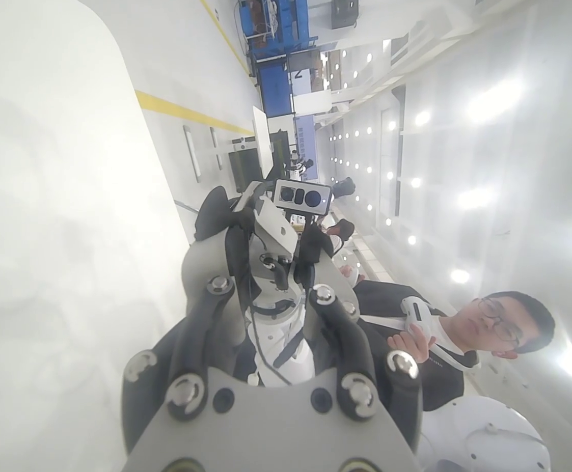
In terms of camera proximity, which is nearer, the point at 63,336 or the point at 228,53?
the point at 63,336

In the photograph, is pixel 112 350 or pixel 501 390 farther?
pixel 501 390

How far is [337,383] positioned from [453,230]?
5.758m

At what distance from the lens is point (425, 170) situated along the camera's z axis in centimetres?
529.3

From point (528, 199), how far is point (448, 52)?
321.7 cm

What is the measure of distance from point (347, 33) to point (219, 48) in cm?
282.6

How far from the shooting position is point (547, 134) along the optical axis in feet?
10.866

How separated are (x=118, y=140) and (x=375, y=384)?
0.494 m

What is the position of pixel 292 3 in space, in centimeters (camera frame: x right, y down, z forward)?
(9.9, -436.9, 435.0)

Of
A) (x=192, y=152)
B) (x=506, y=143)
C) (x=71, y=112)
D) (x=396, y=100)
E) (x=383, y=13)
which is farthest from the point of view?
(x=396, y=100)

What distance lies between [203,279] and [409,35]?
21.694 ft

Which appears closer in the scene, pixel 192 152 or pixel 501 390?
pixel 192 152

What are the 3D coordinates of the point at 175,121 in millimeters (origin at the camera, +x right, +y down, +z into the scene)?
(-951, -971, 1917)

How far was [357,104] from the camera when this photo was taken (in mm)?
6460

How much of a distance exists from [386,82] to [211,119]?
4827 mm

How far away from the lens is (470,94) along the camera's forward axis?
4.239 m

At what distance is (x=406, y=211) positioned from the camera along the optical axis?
5.883 m

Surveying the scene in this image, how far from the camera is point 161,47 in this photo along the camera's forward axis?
1.830m

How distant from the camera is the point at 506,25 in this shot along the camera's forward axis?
365.4cm

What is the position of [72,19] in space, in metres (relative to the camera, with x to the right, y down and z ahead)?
(-0.312, -0.314, 0.323)

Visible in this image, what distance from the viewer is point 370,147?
6716mm

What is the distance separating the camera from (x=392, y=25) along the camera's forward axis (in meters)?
4.454

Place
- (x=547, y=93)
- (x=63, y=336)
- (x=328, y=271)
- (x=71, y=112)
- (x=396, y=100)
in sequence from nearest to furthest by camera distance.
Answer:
(x=328, y=271)
(x=63, y=336)
(x=71, y=112)
(x=547, y=93)
(x=396, y=100)
